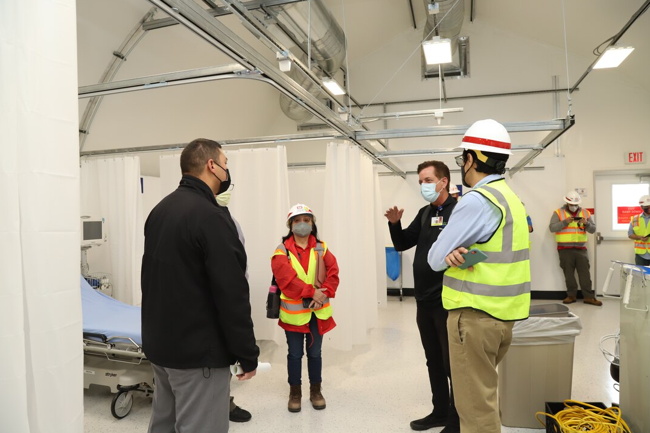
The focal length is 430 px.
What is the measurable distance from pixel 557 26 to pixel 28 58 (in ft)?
23.8

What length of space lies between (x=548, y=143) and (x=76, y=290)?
184 inches

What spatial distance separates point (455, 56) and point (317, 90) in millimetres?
2337

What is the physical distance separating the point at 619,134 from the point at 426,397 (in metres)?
6.13

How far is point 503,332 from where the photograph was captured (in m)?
1.79

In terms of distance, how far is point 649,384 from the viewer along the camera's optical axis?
2.22m

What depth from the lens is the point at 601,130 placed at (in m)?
7.07

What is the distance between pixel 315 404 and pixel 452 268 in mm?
1851

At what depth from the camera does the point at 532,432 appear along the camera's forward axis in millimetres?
2726

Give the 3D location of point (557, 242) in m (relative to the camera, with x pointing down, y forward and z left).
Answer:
(0.43, 6.98, -3.80)

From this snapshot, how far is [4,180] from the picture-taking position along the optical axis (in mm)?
1079

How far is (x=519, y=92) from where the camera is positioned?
736 centimetres

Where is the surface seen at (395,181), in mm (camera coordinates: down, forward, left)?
(-631, 7767, -1275)

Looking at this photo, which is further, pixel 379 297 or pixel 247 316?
pixel 379 297

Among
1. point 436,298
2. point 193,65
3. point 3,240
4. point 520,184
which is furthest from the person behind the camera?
point 520,184

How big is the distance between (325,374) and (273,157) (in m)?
2.16

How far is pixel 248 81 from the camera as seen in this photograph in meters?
6.71

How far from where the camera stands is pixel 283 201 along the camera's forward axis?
434 cm

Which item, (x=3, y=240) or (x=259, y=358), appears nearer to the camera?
(x=3, y=240)

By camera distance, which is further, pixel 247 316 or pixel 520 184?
pixel 520 184

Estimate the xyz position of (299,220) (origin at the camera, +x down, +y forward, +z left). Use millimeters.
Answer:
(30, 3301, 201)

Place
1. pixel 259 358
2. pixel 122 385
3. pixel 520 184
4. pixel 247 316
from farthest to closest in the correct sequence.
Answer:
pixel 520 184, pixel 259 358, pixel 122 385, pixel 247 316

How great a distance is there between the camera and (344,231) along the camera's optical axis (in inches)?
165
